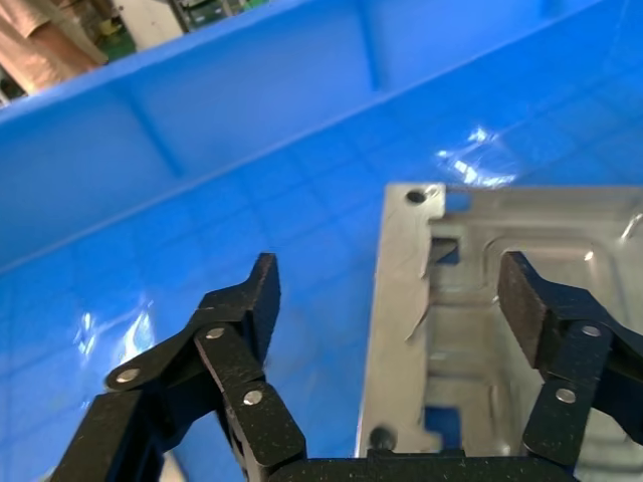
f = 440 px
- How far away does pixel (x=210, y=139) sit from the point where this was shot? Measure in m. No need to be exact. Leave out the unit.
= 0.34
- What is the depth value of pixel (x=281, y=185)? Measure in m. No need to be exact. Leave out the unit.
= 0.34
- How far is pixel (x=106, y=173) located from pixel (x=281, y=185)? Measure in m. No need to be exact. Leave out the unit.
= 0.12
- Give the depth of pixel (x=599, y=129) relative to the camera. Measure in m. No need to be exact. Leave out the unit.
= 0.30
